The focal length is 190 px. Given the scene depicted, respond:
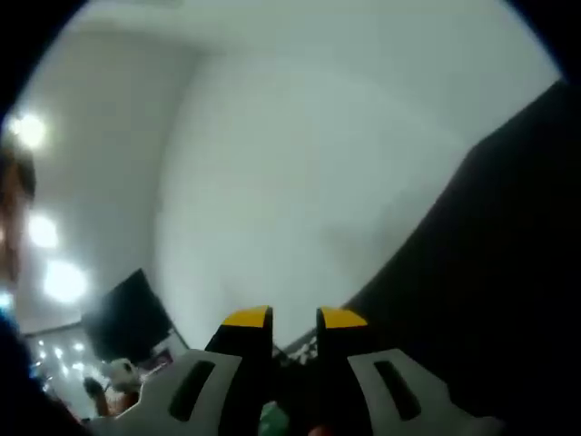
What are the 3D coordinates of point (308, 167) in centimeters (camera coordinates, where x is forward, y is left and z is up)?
(62.4, -5.1, 17.8)

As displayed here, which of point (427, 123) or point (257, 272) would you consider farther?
point (257, 272)

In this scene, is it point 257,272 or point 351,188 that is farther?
point 257,272

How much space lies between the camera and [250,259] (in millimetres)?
852

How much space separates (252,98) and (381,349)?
2.880 ft

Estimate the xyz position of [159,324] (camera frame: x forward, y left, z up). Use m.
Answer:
(0.629, 0.618, -0.480)

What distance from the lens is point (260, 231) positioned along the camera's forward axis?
2.576 ft

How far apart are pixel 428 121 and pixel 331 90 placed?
324 mm

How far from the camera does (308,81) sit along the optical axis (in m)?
0.55

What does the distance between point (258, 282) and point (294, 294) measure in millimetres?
196

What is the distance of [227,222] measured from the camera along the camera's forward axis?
0.89 m

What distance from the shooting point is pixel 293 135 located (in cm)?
63.0

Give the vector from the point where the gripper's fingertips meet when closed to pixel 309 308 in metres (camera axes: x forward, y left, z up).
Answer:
(0.599, -0.054, -0.303)

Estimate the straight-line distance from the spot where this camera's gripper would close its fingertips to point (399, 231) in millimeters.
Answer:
485

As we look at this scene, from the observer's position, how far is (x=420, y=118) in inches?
15.79

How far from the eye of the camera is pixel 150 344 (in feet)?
1.78

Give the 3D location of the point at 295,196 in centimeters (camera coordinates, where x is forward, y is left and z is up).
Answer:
(67.1, -0.8, 8.5)

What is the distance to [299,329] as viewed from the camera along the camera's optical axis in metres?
0.78

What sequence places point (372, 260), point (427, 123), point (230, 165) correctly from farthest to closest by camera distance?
point (230, 165), point (372, 260), point (427, 123)

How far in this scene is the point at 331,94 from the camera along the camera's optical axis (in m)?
0.53

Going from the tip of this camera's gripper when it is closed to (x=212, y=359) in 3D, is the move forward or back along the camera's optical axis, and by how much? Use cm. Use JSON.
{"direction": "back", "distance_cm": 7.4}

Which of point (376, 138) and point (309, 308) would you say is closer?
point (376, 138)

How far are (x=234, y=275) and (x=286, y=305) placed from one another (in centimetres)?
32.6

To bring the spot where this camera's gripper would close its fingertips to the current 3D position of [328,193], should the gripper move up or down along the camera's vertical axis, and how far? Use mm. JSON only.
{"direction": "up", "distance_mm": 145}

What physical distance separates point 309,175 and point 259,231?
1.041 ft

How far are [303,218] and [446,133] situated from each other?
0.55 metres

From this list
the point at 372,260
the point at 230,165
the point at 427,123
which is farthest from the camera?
the point at 230,165
